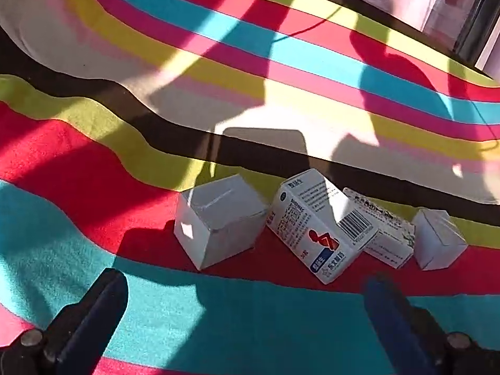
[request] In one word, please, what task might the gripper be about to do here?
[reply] Grasping
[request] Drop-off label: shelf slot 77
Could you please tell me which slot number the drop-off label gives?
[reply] Slot 77
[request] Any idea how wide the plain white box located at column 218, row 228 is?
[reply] 6.0 cm
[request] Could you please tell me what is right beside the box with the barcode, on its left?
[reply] A plain white box is just to the left of the box with the barcode.
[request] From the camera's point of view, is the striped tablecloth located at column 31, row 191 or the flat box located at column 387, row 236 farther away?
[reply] The flat box
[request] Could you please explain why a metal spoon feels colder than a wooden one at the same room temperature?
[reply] Metal conducts heat away from your hand faster than wood does.
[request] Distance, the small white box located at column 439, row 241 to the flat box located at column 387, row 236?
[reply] 5.1 cm
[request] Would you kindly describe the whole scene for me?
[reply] Several small, mostly white boxes sit in a row on a brightly striped cloth. Strong light casts dark shadows across the fabric, and two dark gripper fingers reach in from the bottom corners.
